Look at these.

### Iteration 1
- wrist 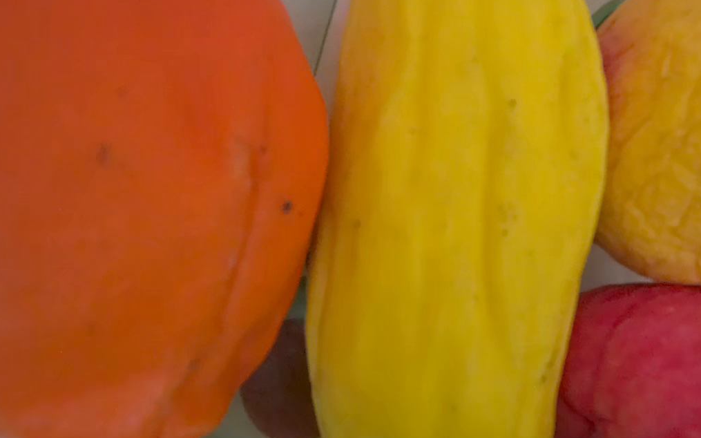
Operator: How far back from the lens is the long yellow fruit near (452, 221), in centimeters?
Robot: about 6.8 cm
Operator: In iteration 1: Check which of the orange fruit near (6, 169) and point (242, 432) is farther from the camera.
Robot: point (242, 432)
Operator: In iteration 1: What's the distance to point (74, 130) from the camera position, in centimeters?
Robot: about 5.7 cm

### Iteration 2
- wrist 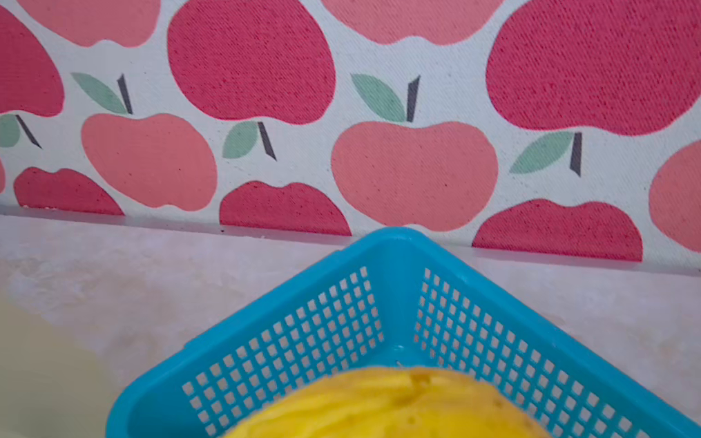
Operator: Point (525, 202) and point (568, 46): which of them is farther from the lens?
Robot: point (525, 202)
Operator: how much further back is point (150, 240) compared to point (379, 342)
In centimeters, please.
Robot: about 17.8 cm
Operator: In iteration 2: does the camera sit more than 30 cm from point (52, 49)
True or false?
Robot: true
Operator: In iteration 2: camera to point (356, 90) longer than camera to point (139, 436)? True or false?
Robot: true
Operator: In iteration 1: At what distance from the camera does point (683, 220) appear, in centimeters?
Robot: about 8.1 cm
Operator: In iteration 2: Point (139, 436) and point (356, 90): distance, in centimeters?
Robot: about 35.3 cm
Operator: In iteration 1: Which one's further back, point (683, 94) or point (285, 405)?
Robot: point (285, 405)
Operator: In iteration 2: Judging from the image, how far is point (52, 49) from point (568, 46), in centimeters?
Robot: about 55.3 cm
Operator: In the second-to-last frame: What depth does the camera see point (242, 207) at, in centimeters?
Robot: about 6.1 cm
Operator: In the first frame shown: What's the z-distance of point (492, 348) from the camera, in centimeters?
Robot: about 6.7 cm
